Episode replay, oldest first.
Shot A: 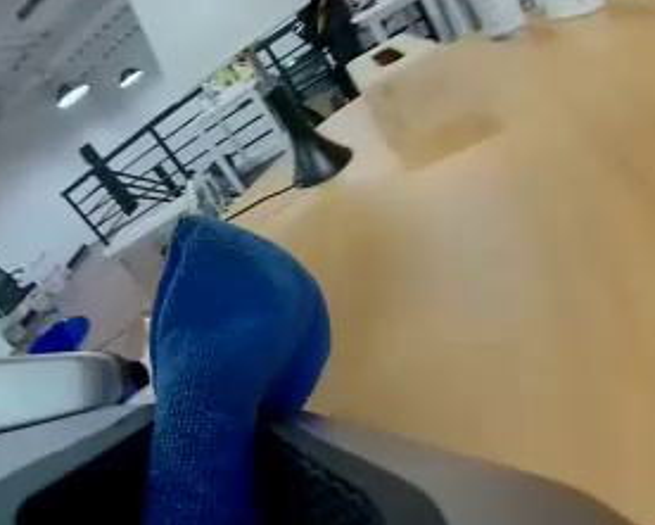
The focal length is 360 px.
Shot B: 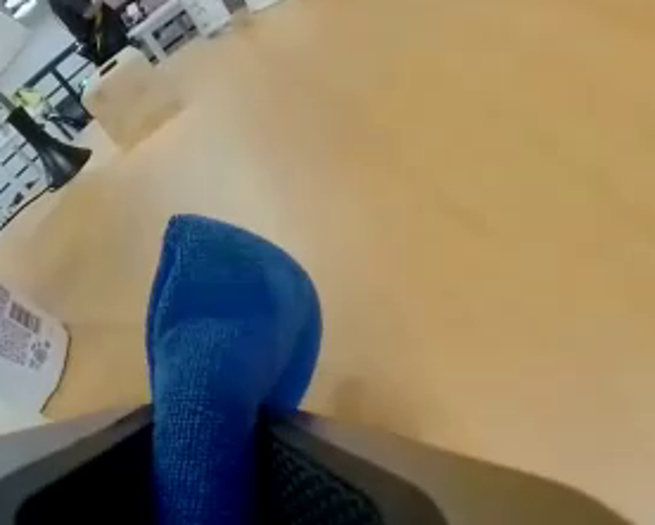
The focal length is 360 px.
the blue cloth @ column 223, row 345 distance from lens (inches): 4
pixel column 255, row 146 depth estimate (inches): 11
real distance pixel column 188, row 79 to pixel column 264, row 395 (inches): 21
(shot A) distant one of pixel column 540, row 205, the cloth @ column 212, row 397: pixel column 540, row 205
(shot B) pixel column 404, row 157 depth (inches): 8
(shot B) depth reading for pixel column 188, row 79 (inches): 19
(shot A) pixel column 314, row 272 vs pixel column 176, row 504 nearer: pixel column 176, row 504
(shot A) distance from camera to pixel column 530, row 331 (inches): 8
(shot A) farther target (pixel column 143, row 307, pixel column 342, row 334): pixel column 143, row 307
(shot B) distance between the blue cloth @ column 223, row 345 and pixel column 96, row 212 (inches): 13
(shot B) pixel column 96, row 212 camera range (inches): 13
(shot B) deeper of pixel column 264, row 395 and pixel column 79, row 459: pixel column 264, row 395
